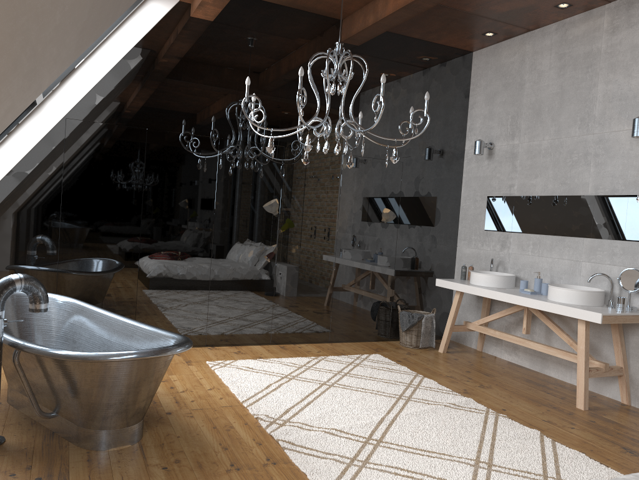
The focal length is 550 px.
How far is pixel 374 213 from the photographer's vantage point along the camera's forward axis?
601cm

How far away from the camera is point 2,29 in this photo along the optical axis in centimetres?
165

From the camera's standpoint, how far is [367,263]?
6011 mm

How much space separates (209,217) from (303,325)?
1491 mm

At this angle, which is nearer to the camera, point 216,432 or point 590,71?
point 216,432

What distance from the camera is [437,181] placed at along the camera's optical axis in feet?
20.7

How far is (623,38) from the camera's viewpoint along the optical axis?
15.3 ft

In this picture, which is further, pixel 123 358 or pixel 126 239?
pixel 126 239

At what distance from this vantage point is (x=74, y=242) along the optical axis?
4.78 metres

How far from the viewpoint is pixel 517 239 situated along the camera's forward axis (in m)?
5.65

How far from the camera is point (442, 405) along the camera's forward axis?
404cm

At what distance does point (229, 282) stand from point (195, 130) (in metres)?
1.48

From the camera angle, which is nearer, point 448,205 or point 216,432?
point 216,432

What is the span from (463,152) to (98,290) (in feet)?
13.8

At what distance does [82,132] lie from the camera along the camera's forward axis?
4747 mm

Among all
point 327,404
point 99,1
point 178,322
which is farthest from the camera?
point 178,322

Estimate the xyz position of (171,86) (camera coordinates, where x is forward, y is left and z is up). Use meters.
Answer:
(5.03, 1.35, 1.39)

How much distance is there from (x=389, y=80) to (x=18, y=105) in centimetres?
407

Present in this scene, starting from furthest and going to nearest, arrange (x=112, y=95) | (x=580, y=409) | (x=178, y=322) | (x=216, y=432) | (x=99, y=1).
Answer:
(x=178, y=322) > (x=112, y=95) > (x=580, y=409) > (x=216, y=432) > (x=99, y=1)

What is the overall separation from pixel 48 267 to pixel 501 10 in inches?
184

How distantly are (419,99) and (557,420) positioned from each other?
12.0 feet

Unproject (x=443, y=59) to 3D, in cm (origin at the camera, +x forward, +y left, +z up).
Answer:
(626, -141, 204)

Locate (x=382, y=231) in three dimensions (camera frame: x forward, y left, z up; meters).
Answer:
(6.07, -0.69, 0.09)
